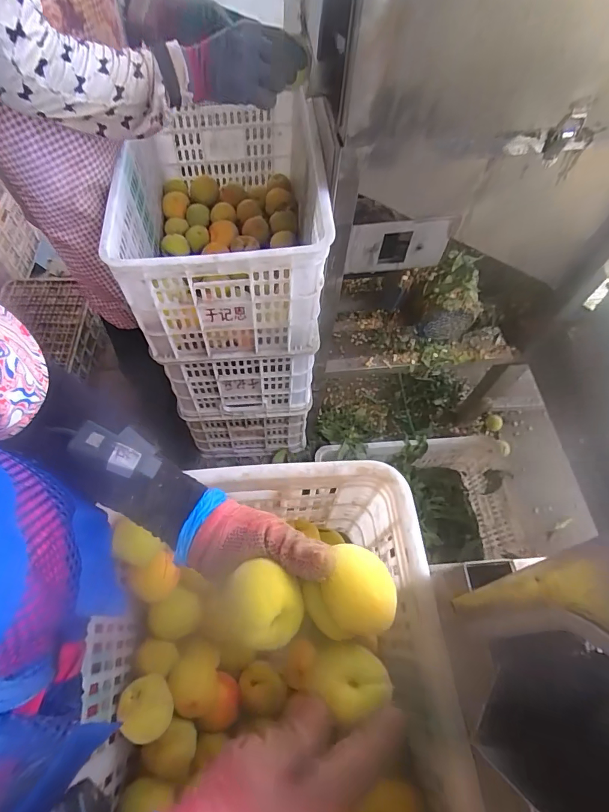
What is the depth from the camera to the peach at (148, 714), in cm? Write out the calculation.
Edge pixels: (145, 675), (145, 745)
Actual size across the view ~ 7.8 cm
Apparent size = 745 - 675 = 70 px
Focal length ~ 420 px
Distance from the camera = focal length * actual size / apparent size = 420 * 7.8 / 70 = 46.8 cm
